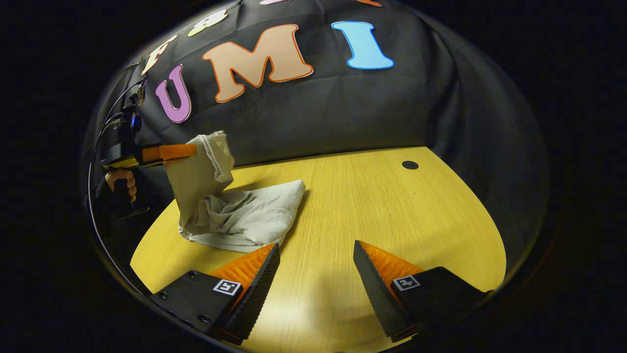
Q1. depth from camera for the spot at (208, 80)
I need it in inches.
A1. 14.5 inches

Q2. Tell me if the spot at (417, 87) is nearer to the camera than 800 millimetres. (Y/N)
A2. Y

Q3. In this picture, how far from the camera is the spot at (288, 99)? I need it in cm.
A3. 45.8 centimetres

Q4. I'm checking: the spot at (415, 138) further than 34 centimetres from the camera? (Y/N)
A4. Y

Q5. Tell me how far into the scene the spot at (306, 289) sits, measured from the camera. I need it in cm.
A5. 19.7 centimetres

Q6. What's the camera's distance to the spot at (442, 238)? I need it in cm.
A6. 20.7 centimetres

